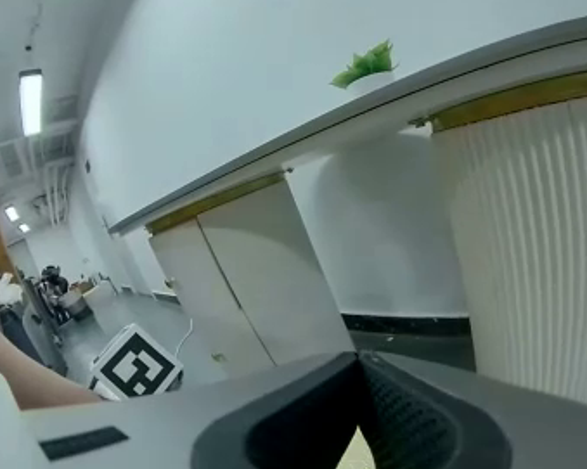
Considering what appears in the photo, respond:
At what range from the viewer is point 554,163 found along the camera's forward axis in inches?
5.97

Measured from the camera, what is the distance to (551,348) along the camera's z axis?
0.692 feet

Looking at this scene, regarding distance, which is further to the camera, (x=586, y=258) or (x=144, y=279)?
(x=144, y=279)

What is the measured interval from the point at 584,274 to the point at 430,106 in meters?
0.234

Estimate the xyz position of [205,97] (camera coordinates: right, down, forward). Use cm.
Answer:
(-40.4, -58.3, 108.1)

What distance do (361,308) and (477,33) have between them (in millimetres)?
1000

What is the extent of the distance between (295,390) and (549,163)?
0.852ft

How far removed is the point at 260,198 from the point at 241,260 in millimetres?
141

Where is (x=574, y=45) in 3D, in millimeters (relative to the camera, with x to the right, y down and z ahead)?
(157, -115, 76)

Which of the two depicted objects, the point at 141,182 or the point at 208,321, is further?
the point at 141,182

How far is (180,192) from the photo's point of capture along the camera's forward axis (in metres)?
0.404

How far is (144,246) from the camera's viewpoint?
2.307 m

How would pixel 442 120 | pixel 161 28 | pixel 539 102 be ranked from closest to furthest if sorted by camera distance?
pixel 539 102, pixel 442 120, pixel 161 28

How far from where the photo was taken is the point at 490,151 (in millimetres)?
201

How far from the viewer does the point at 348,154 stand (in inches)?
30.90

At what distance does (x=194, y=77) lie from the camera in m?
1.077

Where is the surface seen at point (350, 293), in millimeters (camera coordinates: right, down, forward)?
(221, 237, 1015)

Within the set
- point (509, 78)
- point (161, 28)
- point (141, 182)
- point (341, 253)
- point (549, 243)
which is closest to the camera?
point (509, 78)

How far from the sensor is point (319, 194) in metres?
0.914

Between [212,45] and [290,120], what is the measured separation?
513mm

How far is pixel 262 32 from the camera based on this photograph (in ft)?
2.582

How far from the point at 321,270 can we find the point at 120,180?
216.7cm
